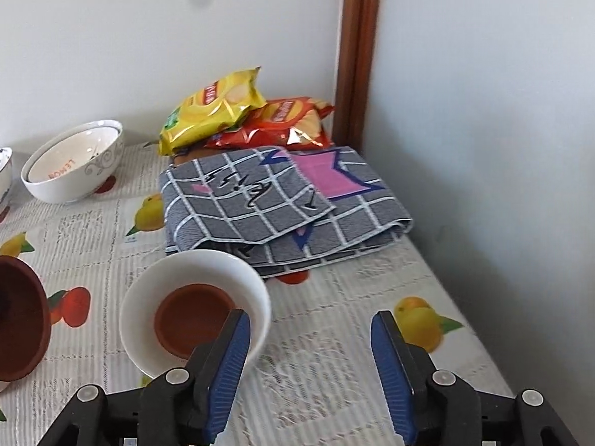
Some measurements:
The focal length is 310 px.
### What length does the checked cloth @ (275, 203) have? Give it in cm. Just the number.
25.9

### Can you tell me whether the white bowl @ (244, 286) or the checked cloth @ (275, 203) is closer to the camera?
white bowl

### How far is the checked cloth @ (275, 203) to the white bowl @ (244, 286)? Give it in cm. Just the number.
13.5

